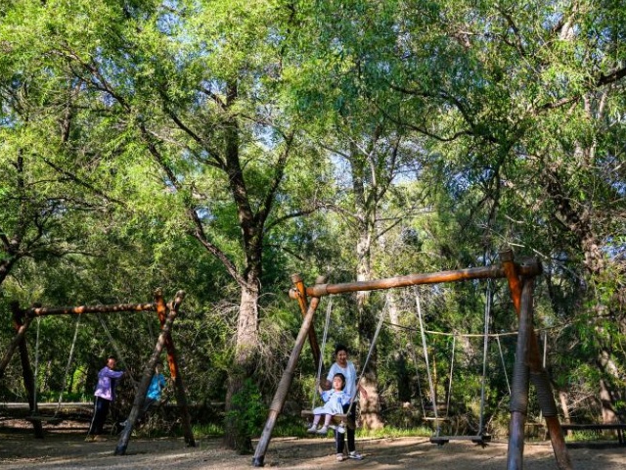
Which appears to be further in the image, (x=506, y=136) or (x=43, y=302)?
(x=43, y=302)

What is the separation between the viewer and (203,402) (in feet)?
46.5

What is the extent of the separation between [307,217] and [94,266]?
15.0 ft

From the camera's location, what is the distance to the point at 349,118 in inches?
405

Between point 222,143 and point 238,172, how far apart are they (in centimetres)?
55

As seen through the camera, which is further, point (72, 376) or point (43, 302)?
point (72, 376)

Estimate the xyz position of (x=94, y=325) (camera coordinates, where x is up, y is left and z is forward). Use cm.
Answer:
(-196, 474, 1443)

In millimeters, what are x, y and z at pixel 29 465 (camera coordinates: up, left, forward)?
(-2918, 3586, 8430)

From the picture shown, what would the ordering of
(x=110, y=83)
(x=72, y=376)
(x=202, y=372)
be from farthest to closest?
(x=72, y=376) > (x=202, y=372) > (x=110, y=83)

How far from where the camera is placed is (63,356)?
624 inches

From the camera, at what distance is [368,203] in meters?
13.1

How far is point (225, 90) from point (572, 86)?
17.2ft

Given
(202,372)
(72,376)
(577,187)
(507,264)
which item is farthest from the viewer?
(72,376)

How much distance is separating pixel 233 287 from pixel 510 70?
6.12m

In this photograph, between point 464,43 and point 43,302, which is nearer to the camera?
point 464,43

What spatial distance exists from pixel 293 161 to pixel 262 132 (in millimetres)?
709

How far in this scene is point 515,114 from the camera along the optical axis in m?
7.78

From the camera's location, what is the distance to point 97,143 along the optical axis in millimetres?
11273

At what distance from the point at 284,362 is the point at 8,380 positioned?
706 cm

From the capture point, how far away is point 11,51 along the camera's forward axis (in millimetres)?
9551

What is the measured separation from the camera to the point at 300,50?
9140 mm

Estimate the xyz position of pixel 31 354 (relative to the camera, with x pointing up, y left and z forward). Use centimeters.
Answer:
(-287, 672, 1592)

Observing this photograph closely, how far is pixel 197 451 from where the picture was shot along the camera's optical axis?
988 centimetres
